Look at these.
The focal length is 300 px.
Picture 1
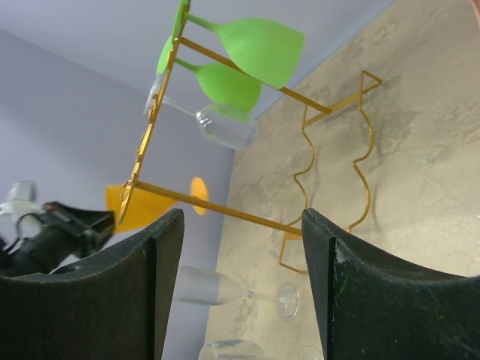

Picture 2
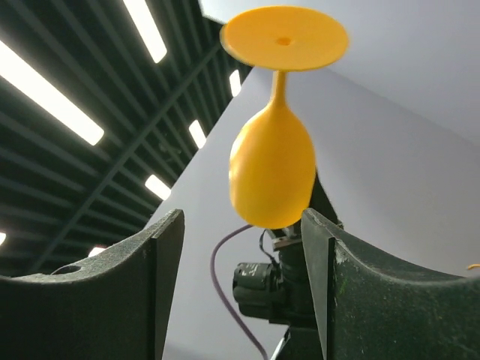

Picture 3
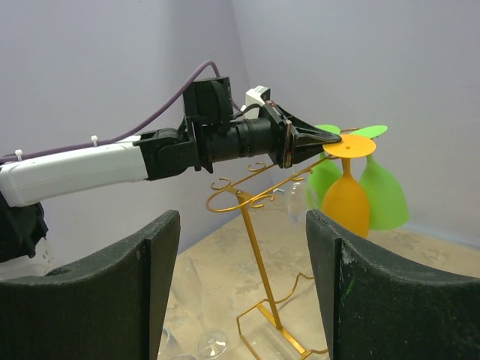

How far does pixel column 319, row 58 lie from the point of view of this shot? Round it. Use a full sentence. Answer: The camera sees pixel column 319, row 58 at a depth of 78 cm.
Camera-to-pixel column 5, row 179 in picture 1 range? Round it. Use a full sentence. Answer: Pixel column 5, row 179 in picture 1 appears at a camera distance of 72 cm.
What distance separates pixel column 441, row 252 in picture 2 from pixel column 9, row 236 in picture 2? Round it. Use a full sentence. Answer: A straight line from pixel column 441, row 252 in picture 2 to pixel column 9, row 236 in picture 2 would be 245 cm long.
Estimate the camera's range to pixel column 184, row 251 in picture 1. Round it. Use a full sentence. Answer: Along the camera's viewing axis, pixel column 184, row 251 in picture 1 is 87 cm out.
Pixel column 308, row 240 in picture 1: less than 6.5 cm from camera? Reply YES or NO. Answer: NO
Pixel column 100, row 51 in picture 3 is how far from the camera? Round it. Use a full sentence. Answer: The scene depth at pixel column 100, row 51 in picture 3 is 73 cm.
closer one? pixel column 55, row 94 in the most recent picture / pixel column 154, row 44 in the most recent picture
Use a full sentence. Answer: Checking pixel column 55, row 94 in the most recent picture against pixel column 154, row 44 in the most recent picture, the one with less depth is pixel column 55, row 94 in the most recent picture.
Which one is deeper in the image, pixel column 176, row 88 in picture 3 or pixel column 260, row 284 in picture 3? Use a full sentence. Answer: Of pixel column 260, row 284 in picture 3 and pixel column 176, row 88 in picture 3, the one farther from the camera is pixel column 176, row 88 in picture 3.
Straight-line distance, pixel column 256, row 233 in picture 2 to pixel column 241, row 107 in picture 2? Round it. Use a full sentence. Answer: The vector from pixel column 256, row 233 in picture 2 to pixel column 241, row 107 in picture 2 has a length of 40 cm.
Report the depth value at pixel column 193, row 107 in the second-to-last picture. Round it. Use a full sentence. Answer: Measured from the camera, pixel column 193, row 107 in the second-to-last picture is 307 cm away.
